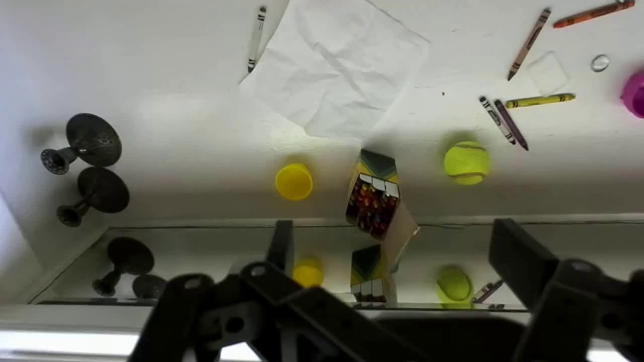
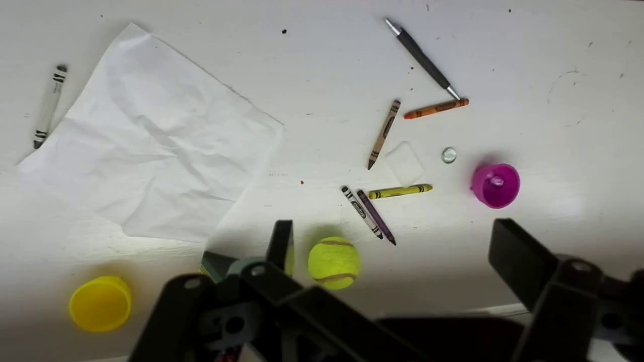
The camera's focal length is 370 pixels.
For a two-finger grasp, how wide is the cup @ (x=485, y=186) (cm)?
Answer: 6.3cm.
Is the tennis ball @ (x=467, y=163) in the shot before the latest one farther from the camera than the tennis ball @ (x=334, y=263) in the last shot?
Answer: Yes.
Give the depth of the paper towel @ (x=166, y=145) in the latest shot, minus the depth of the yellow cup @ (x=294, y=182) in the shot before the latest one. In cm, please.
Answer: -18.6cm.
